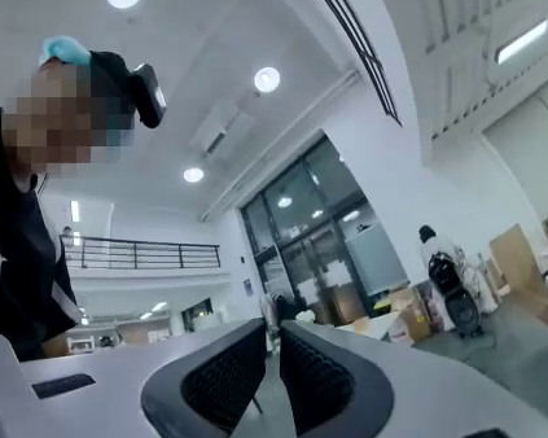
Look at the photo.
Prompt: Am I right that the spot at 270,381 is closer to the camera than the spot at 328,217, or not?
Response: yes

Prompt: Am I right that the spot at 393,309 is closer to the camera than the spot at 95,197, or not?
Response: yes

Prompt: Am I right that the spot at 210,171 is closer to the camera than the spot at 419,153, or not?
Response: no

